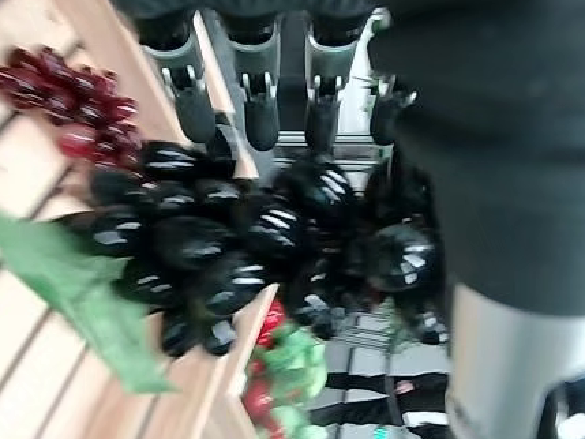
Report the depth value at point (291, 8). 8.1 cm
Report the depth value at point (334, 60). 14.5 cm
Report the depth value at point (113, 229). 13.5 cm
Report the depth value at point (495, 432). 8.1 cm
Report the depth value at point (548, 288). 6.2 cm
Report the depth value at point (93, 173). 14.5 cm
